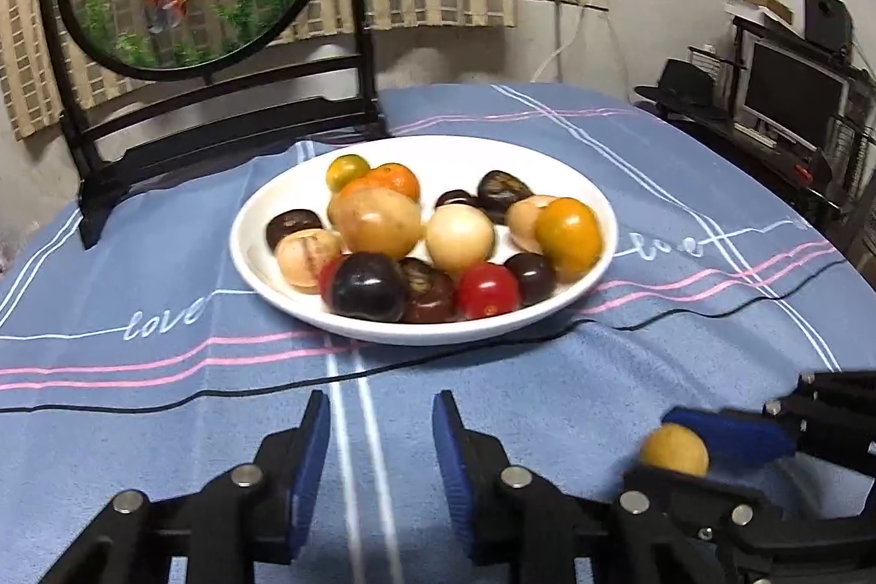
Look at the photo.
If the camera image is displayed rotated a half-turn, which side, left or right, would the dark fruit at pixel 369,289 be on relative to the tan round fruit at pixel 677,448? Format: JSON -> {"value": "right"}
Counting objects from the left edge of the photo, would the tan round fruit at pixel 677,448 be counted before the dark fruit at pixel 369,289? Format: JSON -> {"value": "no"}
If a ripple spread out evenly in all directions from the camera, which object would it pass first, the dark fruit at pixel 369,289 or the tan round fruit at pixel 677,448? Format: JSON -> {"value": "the tan round fruit"}
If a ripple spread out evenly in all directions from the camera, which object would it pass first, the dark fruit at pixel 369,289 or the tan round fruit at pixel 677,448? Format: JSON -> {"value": "the tan round fruit"}
